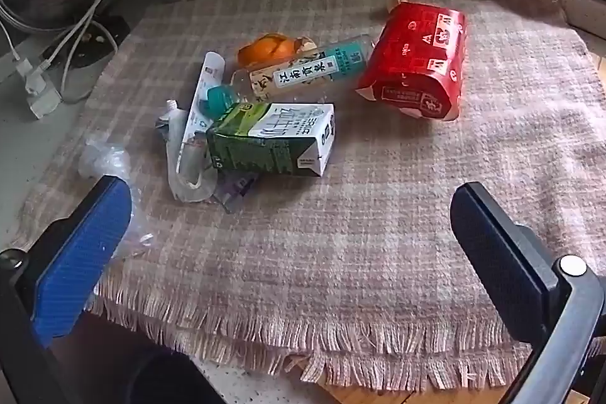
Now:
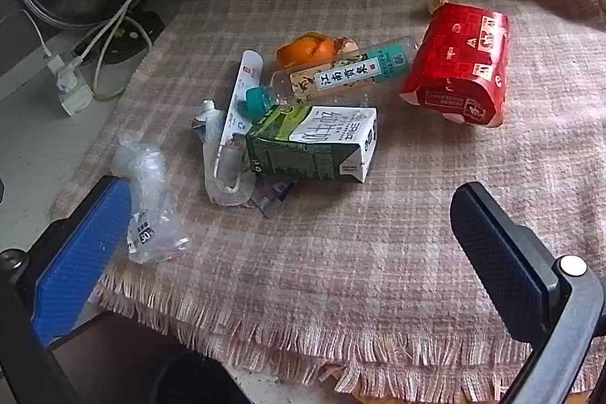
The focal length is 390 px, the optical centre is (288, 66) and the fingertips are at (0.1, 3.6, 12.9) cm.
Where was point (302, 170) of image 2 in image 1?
[262, 165]
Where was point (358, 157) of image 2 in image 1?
[315, 151]
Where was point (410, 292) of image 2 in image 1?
[370, 281]
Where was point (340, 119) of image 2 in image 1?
[298, 115]
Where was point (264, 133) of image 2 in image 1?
[224, 129]
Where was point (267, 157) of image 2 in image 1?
[227, 153]
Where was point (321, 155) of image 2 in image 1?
[280, 149]
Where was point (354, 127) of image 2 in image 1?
[311, 122]
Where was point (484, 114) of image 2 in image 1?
[440, 108]
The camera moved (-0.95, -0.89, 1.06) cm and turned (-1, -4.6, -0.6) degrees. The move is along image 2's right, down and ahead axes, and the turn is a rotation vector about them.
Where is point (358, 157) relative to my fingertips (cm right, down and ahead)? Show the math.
Same point in image 1: (315, 151)
Lens distortion: too large to triangulate
Depth by eye ≈ 30.5 cm
Right of the camera ≈ 5.6 cm
Down from the camera ≈ 7.4 cm
From the fingertips = (right, down, depth) − fingertips = (5.6, 7.4, 30.5) − (0.1, 3.6, 12.9) = (5.5, 3.8, 17.6) cm
Between the fingers? no
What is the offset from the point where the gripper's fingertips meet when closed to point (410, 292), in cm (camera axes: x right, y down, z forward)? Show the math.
Same point in image 1: (370, 281)
Lens distortion: too large to triangulate
Depth by eye ≈ 24.0 cm
Right of the camera ≈ 8.8 cm
Down from the camera ≈ 16.5 cm
From the fingertips = (right, down, depth) − fingertips = (8.8, 16.5, 24.0) − (0.1, 3.6, 12.9) = (8.7, 12.9, 11.1) cm
Between the fingers? no
